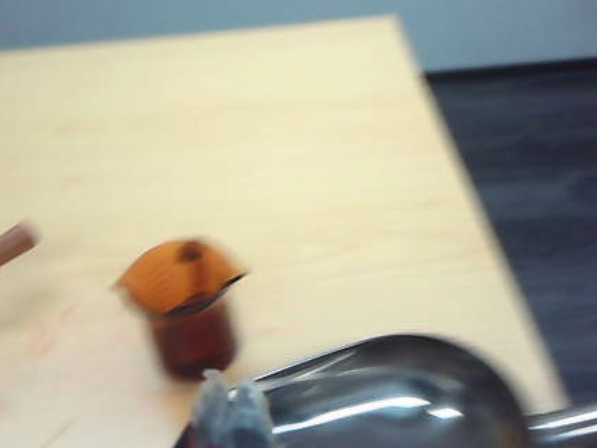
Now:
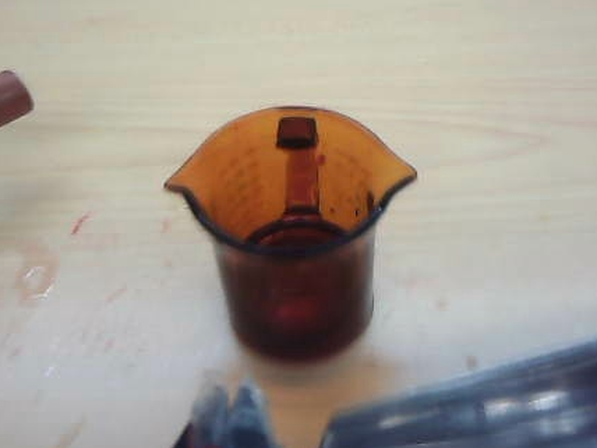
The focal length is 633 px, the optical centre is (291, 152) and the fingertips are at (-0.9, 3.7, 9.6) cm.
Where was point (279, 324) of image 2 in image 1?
[182, 359]
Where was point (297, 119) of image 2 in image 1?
[189, 246]
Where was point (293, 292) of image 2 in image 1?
[188, 339]
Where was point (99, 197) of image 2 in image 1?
[80, 295]
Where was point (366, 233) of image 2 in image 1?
[217, 303]
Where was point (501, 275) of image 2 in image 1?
[314, 326]
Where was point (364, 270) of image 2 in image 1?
[225, 324]
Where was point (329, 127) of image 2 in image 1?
[206, 250]
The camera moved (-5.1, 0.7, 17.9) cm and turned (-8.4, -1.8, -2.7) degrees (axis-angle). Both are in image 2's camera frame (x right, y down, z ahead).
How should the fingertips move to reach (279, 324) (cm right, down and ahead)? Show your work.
In image 1: (182, 359)
Lens distortion: small
Without the rotation = (182, 359) rotated by (8.4, 1.8, 2.7) degrees = (199, 255)
Parallax in x = 199 - 279 = -80 px
Pixels from centre = 199 - 291 = -92 px
Depth = (focal length * move right - pixels from centre * move ahead) / parallax = (633 * (-5.1) - (-92) * 17.9) / (-80) = (-3228.3 - (-1646.8)) / (-80) = -1581.5 / (-80) = 19.8 cm
Right of the camera = (x - centre x) * depth / focal length = (279 - 291) * 19.8 / 633 = -0.4 cm
Down from the camera = (y - centre y) * depth / focal length = (324 - 152) * 19.8 / 633 = 5.4 cm
Offset = (right, down, depth) - fingertips = (-0.4, 5.4, 19.8) - (-0.9, 3.7, 9.6) = (0.5, 1.7, 10.2) cm
If I closed now, would that point be between the fingertips? no
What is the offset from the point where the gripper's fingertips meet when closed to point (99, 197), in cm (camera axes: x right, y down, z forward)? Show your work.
In image 1: (80, 295)
Lens distortion: small
Without the rotation = (80, 295) rotated by (8.4, 1.8, 2.7) degrees = (102, 190)
Parallax in y = 190 - 197 = -7 px, too small to triangulate
Estimated depth: about 26.2 cm
Right of the camera = (x - centre x) * depth / focal length = (99 - 291) * 26.2 / 633 = -7.9 cm
Down from the camera = (y - centre y) * depth / focal length = (197 - 152) * 26.2 / 633 = 1.9 cm
Offset = (right, down, depth) - fingertips = (-7.9, 1.9, 26.2) - (-0.9, 3.7, 9.6) = (-7.0, -1.8, 16.6) cm
If I closed now, would that point be between the fingertips? no
